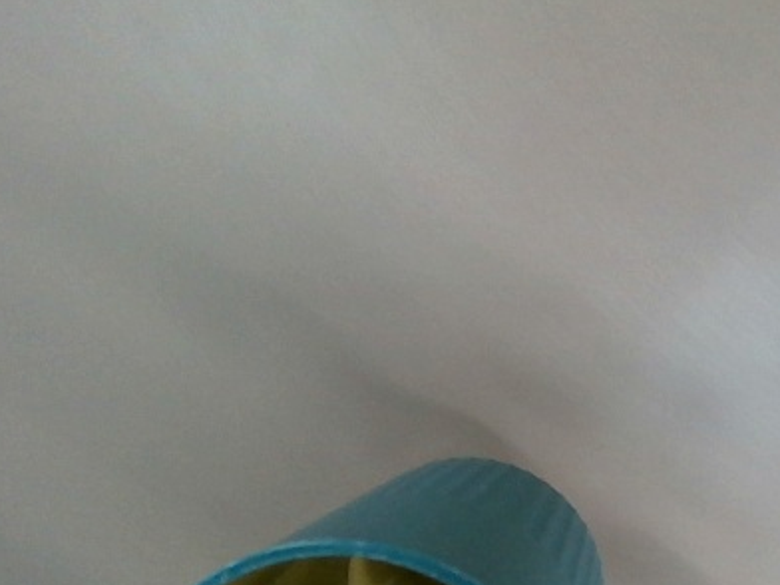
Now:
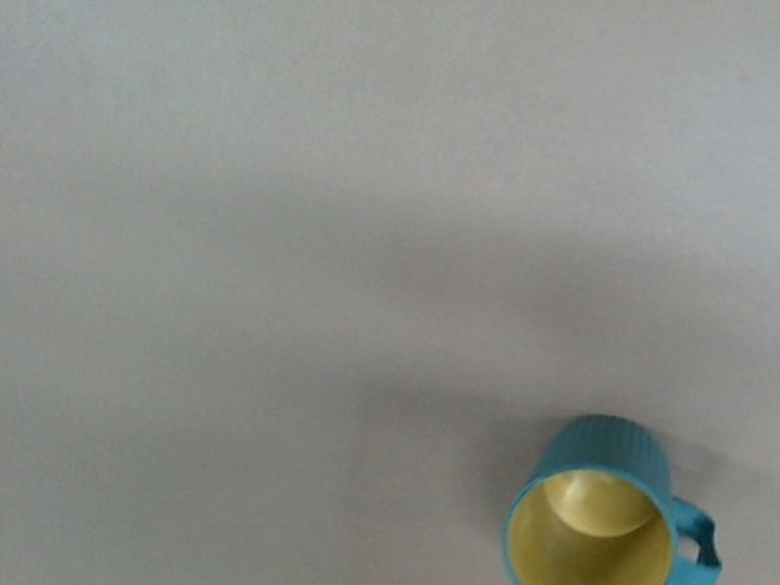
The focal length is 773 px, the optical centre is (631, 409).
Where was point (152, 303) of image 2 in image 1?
[213, 385]
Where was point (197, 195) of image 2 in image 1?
[356, 266]
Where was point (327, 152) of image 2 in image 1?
[575, 280]
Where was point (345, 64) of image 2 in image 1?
[655, 177]
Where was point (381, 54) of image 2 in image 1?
[711, 184]
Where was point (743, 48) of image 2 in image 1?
out of view
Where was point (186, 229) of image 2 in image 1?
[316, 304]
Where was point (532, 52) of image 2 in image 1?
out of view
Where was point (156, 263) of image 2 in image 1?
[247, 333]
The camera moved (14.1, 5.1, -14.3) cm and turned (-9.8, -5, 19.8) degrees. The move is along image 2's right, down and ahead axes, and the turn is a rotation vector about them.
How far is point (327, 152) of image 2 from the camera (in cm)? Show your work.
Same point in image 1: (575, 280)
Lens distortion: small
Without the rotation = (575, 280) rotated by (9.8, 5, -19.8) degrees = (575, 159)
Disparity in x = 575 - 327 = 248 px
Pixels from centre = 575 - 631 = -56 px
Depth = (focal length × move right - pixels from centre × move ahead) / disparity = (773 × 14.1 - (-56) × (-14.3)) / 248 = (10899.3 - 800.8) / 248 = 10098.5 / 248 = 40.7 cm
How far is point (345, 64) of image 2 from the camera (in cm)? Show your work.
Same point in image 1: (655, 177)
Lens distortion: small
Without the rotation = (655, 177) rotated by (9.8, 5, -19.8) degrees = (616, 20)
Disparity in x = 616 - 345 = 271 px
Pixels from centre = 616 - 631 = -15 px
Depth = (focal length × move right - pixels from centre × move ahead) / disparity = (773 × 14.1 - (-15) × (-14.3)) / 271 = (10899.3 - 214.5) / 271 = 10684.8 / 271 = 39.4 cm
